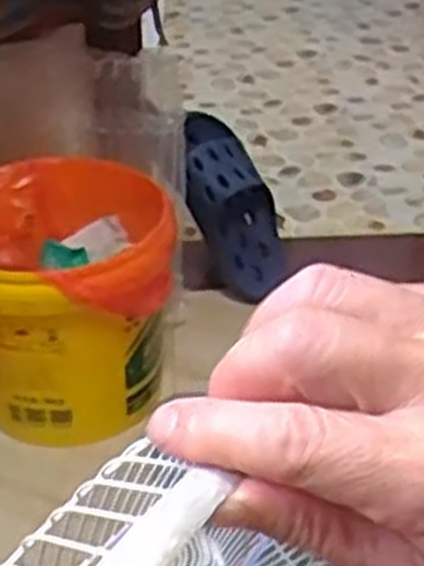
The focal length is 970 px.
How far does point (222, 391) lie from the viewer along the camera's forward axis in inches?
10.41

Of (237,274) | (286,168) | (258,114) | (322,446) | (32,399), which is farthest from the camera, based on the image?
(258,114)

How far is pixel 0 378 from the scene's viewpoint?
109.1 cm

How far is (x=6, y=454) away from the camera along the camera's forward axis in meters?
1.151

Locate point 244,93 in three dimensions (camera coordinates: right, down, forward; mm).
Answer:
(67, -387, 2007)

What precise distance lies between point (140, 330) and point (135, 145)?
25.1cm

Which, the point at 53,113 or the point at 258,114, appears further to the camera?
the point at 258,114

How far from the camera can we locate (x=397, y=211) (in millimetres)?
1588

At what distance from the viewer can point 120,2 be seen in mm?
1039

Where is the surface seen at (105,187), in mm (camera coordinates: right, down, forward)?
(-125, -111, 1142)

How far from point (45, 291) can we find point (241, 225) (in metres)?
0.423

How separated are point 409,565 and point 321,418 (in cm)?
5.1

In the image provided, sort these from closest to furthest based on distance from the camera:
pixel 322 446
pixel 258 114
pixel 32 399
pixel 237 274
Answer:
pixel 322 446 < pixel 32 399 < pixel 237 274 < pixel 258 114

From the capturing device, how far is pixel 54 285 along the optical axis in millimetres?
988

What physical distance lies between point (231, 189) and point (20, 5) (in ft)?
1.343

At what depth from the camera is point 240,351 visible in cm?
26.0

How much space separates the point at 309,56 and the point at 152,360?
4.126ft

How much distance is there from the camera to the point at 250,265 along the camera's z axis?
1.347 metres

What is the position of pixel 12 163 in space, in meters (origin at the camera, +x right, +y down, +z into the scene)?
(-0.241, -0.144, 1.175)

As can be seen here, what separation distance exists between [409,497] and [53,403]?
89.1 centimetres

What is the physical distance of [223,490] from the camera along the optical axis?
0.822 feet

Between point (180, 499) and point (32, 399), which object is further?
point (32, 399)
